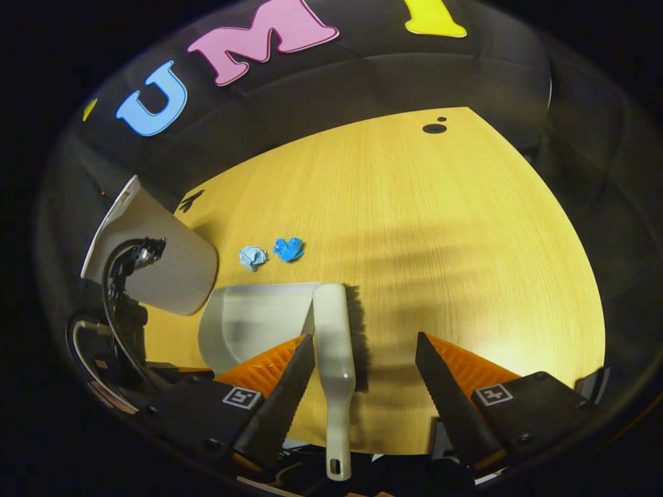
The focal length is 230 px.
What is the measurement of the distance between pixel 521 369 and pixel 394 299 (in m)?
0.18

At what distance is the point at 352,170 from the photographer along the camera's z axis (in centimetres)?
40.1

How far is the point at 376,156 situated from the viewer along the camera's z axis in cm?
40.2

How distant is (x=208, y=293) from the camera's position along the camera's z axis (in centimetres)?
36.6

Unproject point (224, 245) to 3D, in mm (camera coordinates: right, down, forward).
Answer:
(-225, -8, 425)

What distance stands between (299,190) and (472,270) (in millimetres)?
346

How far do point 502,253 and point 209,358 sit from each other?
41.9 cm

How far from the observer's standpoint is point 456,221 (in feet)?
0.84

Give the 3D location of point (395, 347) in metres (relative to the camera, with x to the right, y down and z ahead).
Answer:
(0.065, 0.120, 0.205)

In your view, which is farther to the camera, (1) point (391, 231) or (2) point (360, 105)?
(2) point (360, 105)

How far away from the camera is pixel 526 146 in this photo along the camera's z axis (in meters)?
0.45

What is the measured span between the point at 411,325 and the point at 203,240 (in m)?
0.41

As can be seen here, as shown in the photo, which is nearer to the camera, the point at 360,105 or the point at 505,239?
the point at 505,239

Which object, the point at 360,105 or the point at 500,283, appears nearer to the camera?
the point at 500,283

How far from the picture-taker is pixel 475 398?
5.4 centimetres

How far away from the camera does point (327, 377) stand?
17.0cm

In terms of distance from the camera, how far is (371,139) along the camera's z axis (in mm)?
445

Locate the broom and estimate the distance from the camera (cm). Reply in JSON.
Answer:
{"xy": [334, 345], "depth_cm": 18.6}
